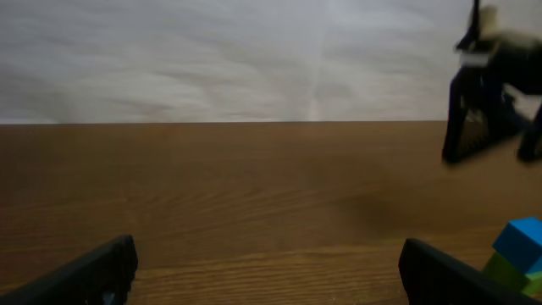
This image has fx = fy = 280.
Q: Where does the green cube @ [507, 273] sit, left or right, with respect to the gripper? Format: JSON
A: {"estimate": "right"}
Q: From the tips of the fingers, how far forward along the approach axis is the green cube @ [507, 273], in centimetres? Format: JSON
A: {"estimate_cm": 9.9}
